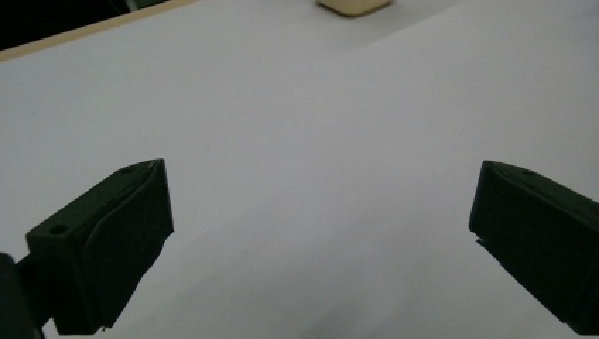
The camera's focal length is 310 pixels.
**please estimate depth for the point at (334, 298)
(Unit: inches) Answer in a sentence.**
In camera coordinates, the point at (334, 298) has a depth of 5.6 inches.

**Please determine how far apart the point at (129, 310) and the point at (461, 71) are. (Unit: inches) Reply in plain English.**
Straight-line distance, the point at (129, 310) to the point at (461, 71): 11.2 inches.

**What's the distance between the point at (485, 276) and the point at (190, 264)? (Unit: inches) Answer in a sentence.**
The straight-line distance between the point at (485, 276) and the point at (190, 264) is 5.8 inches.

